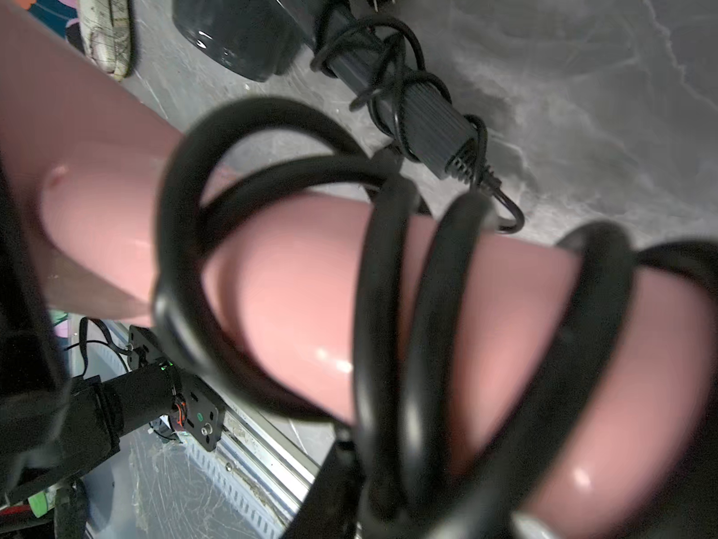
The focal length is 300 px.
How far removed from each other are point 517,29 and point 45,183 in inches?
8.65

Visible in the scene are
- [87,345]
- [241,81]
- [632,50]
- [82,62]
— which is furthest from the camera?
[87,345]

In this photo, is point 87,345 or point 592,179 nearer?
point 592,179

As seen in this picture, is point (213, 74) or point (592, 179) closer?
point (592, 179)

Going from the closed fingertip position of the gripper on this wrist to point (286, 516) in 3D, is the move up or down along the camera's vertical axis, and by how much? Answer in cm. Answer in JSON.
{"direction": "down", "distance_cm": 20.5}

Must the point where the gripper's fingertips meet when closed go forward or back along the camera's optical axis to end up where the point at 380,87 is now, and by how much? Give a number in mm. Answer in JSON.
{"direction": "forward", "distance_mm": 75}

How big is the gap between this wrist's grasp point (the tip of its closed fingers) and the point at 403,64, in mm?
173

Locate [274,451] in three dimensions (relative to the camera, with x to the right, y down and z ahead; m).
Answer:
(-0.089, 0.185, 0.348)

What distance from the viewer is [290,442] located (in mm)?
333

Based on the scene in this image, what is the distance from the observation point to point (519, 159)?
0.17m

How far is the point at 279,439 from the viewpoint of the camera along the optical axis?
341 millimetres

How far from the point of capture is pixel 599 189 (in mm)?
154

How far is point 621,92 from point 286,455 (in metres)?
0.40

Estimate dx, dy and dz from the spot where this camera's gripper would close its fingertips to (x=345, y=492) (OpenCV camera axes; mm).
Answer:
(-15, 2, -21)

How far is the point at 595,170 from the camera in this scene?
6.05 inches

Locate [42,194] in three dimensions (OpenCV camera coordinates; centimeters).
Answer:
(-8.1, -1.8, 8.8)

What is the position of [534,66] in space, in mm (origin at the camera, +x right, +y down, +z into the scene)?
(102, -110, 163)

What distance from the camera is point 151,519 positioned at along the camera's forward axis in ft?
1.80

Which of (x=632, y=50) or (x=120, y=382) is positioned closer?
(x=632, y=50)

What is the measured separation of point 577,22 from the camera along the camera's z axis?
148 mm

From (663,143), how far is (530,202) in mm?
67

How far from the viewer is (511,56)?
0.552 feet

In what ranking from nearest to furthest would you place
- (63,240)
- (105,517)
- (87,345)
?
(63,240)
(87,345)
(105,517)

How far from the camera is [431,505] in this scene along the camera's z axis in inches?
1.99

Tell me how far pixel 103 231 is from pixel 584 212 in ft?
0.68

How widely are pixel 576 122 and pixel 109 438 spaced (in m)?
0.51
